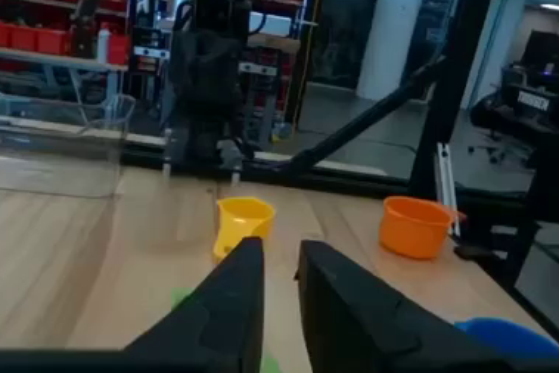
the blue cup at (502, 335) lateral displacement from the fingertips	right 19.9 centimetres
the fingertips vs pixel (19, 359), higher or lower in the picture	higher
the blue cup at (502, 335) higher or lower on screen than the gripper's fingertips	lower
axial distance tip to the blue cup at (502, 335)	22.5 centimetres
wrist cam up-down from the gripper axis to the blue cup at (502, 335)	down 19.5 centimetres
